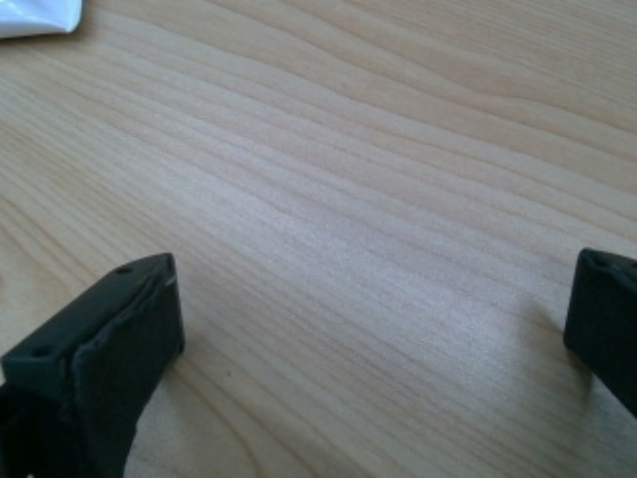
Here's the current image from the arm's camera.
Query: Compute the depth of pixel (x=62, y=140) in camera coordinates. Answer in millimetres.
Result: ~128 millimeters.
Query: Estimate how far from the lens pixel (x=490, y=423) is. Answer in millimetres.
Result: ~89 millimeters.
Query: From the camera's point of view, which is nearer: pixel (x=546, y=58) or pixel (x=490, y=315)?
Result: Pixel (x=490, y=315).
